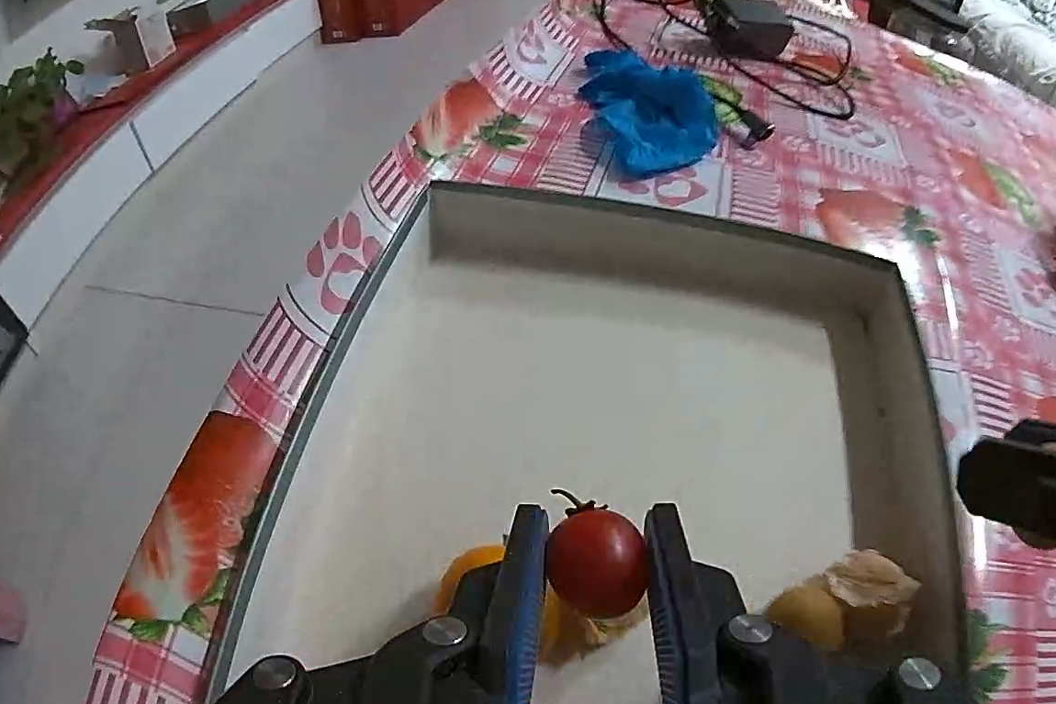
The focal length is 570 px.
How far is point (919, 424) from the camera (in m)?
0.181
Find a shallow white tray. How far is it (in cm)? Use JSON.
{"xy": [630, 357], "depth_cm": 21.9}
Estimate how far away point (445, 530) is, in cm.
17.5
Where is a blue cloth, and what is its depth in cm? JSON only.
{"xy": [655, 117], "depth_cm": 31.3}
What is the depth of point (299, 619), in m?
0.152
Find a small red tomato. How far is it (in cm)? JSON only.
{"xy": [594, 552], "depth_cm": 10.6}
